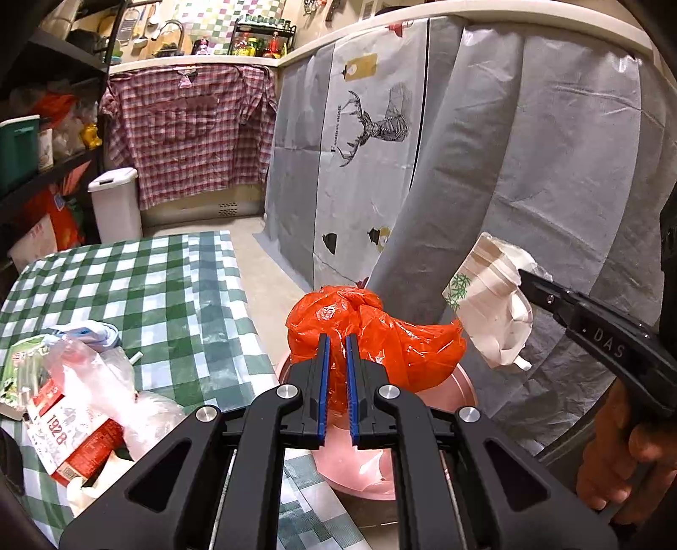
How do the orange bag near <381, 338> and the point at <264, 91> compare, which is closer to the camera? The orange bag near <381, 338>
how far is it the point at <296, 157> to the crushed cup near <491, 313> 0.789 m
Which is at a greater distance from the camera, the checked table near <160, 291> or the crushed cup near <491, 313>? The checked table
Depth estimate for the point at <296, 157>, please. 0.787 m
